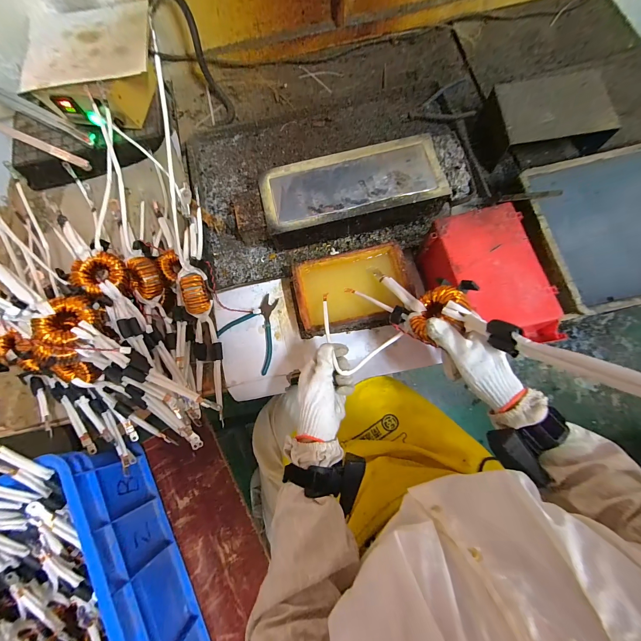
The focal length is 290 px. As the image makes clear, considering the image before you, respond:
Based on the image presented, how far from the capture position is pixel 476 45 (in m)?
0.76

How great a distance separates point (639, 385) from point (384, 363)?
1.149 feet

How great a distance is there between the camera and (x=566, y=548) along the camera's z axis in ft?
0.66

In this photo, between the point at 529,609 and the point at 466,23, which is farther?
the point at 466,23

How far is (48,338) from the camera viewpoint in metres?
0.43

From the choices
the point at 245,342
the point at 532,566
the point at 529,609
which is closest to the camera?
the point at 529,609

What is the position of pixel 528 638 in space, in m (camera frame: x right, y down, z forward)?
(0.125, 0.190, 0.177)

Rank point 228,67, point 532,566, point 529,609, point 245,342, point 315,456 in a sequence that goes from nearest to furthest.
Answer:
point 529,609
point 532,566
point 315,456
point 245,342
point 228,67

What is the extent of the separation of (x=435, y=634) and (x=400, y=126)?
0.83m

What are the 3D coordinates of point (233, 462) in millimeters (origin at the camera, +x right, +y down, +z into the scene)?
(-263, 430, 893)

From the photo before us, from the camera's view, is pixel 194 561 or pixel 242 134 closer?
pixel 194 561

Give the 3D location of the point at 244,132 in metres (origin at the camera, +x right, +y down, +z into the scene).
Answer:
(-0.181, -0.446, 0.698)

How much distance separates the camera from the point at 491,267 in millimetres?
463

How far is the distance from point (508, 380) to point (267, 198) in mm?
487

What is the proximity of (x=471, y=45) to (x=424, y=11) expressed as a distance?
0.15 m

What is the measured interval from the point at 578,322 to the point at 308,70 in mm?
1635

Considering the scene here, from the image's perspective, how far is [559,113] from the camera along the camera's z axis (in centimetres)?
59.1

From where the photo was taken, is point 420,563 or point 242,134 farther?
point 242,134

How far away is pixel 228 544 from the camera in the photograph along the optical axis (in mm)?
605

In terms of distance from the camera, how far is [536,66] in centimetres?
73.5

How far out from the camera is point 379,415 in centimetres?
55.1

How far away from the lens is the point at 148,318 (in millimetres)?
549

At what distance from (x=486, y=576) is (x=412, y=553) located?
0.05m
